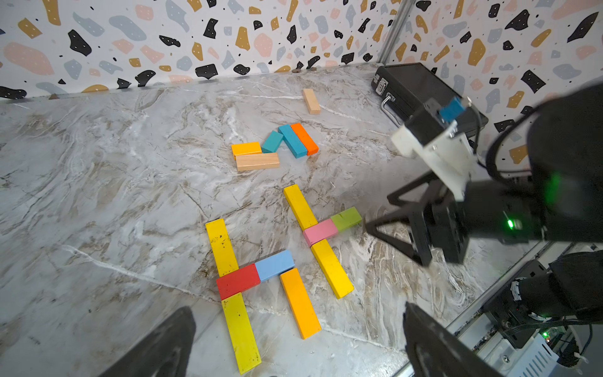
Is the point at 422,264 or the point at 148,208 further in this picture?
the point at 148,208

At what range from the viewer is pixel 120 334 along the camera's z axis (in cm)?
27.4

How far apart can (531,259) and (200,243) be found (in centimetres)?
67.4

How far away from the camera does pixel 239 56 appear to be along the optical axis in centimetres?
59.8

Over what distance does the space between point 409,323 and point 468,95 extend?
815mm

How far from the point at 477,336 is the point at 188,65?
0.829 metres

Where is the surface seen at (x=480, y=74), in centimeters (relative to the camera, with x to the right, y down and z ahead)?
(53.0, -33.1, 61.4)

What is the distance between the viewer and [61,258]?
1.003ft

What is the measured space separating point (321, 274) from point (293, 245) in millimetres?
66

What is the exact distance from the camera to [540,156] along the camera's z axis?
0.432 ft

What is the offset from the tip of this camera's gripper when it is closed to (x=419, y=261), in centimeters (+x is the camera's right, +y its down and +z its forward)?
(13.2, 1.6, 13.4)

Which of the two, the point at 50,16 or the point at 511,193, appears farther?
the point at 50,16

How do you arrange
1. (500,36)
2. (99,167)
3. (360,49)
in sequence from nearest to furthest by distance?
(99,167) → (500,36) → (360,49)

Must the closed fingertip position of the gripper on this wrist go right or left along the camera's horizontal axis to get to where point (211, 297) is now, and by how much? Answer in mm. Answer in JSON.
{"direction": "left", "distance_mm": 127}

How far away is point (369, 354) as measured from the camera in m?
0.313

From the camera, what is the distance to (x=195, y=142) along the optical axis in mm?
456

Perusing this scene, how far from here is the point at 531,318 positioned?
1.231 feet

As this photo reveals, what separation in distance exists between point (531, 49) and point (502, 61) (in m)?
0.053

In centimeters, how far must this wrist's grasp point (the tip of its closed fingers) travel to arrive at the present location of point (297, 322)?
24.1

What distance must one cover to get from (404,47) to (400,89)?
0.282 m

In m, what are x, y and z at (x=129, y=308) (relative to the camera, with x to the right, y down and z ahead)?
(-0.231, 0.145, 0.290)

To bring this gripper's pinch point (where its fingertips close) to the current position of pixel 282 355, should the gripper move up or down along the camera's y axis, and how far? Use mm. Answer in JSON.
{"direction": "down", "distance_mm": 157}

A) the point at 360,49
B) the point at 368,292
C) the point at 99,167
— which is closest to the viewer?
the point at 368,292

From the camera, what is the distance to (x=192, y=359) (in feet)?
0.901

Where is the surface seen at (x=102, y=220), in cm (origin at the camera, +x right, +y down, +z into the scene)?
(-31.7, 3.6, 34.3)

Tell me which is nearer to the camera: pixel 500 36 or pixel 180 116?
pixel 180 116

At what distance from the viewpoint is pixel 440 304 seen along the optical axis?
37.0cm
